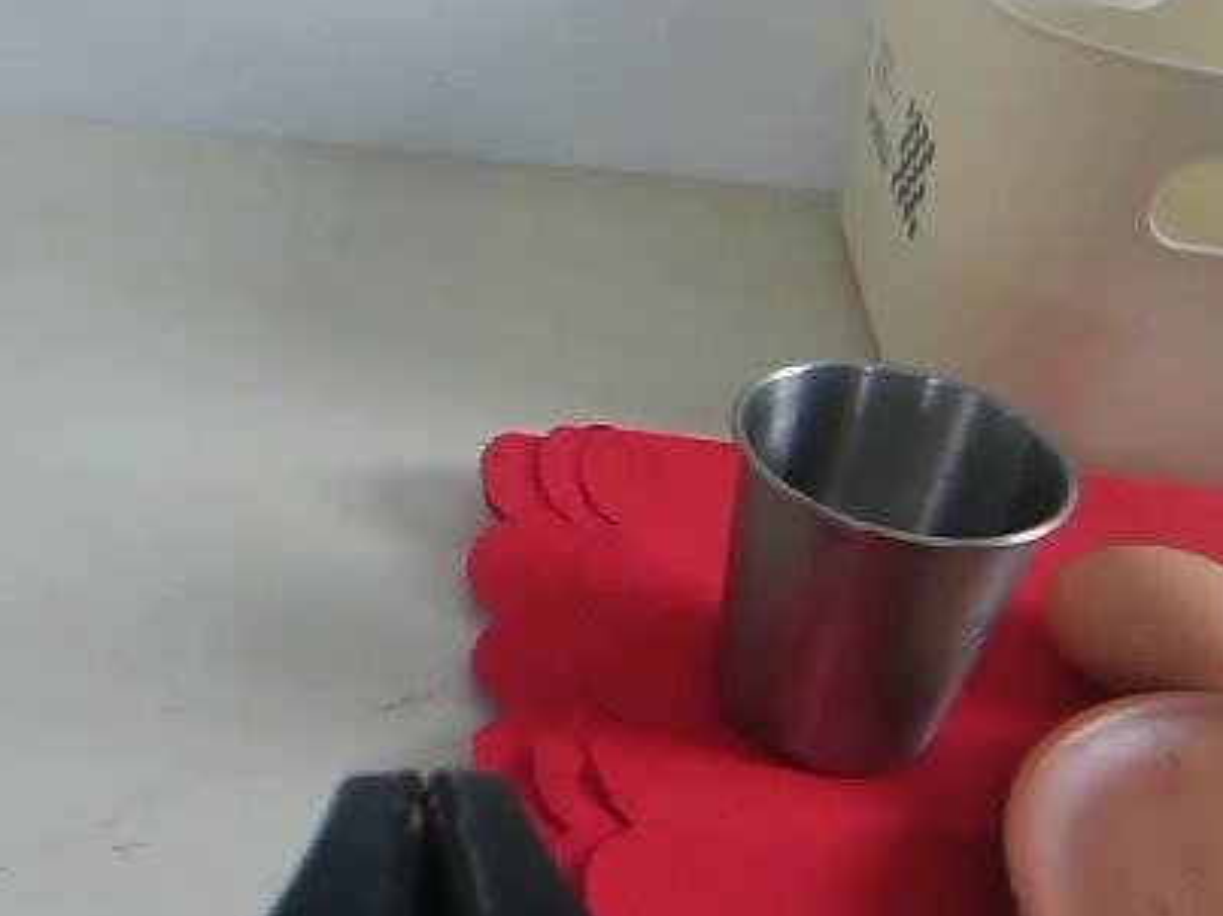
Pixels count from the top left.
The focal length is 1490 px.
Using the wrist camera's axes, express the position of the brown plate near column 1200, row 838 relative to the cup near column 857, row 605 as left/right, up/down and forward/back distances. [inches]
3.3 inches right / 2.2 inches down / 0.8 inches forward

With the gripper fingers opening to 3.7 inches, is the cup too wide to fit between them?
Nope

